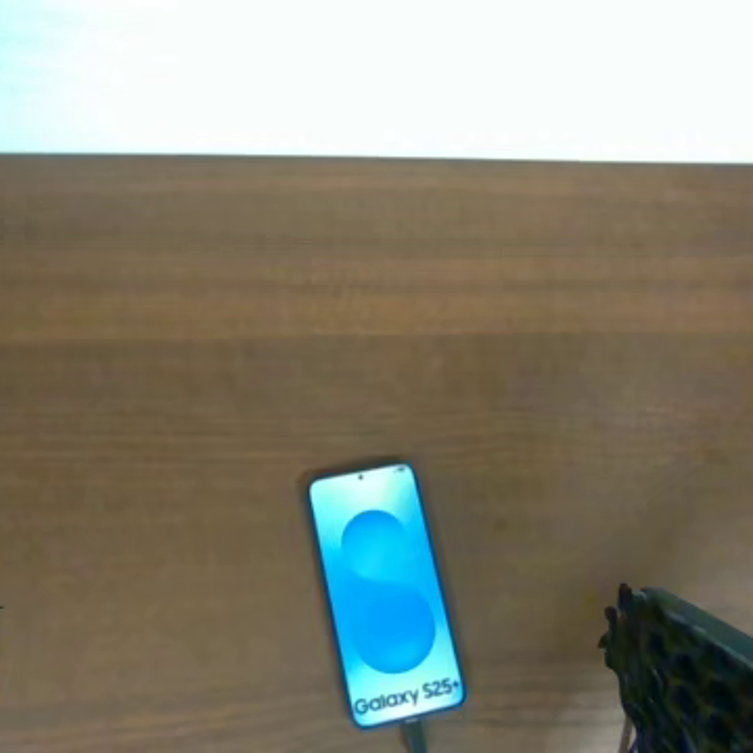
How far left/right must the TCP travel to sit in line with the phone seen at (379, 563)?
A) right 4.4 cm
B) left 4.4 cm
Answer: A
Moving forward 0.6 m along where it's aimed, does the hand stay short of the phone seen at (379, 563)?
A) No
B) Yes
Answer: A
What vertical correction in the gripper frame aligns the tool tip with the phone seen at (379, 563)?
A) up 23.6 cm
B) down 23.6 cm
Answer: B
